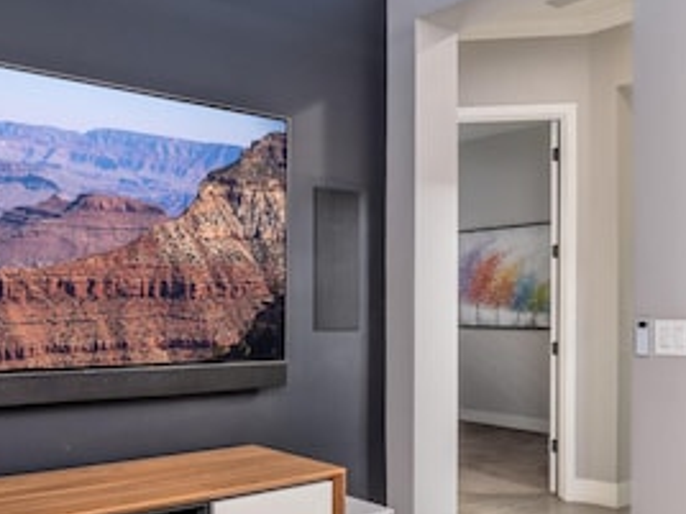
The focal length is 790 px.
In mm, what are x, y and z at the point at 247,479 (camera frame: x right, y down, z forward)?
(-336, 762, 2628)

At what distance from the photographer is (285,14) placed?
3.48 m

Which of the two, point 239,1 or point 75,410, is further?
point 239,1

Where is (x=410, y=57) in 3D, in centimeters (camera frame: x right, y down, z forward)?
(29, -93, 380)

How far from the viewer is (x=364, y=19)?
382 cm

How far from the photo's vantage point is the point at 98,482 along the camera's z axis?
8.10 ft

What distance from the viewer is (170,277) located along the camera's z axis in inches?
114

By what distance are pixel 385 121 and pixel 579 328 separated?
81.0 inches

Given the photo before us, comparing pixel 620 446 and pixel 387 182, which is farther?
pixel 620 446

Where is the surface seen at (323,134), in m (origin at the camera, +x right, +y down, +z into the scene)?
(-0.11, -0.55, 3.61)

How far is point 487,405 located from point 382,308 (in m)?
4.47

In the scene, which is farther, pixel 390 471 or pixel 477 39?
pixel 477 39

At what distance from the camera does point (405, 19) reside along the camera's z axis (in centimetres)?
383

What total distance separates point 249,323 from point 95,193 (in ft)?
2.76

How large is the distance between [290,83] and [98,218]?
118 cm

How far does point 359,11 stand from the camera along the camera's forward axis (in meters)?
3.80

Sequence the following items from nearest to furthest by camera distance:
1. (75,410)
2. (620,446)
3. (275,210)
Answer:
(75,410) < (275,210) < (620,446)

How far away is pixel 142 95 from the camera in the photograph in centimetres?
287

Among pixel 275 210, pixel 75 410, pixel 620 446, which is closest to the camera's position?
pixel 75 410

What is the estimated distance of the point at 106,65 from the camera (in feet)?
9.34

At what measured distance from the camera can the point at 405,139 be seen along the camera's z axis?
12.5ft

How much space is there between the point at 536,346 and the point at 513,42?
10.8ft

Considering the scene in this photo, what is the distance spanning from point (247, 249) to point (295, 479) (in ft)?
3.18
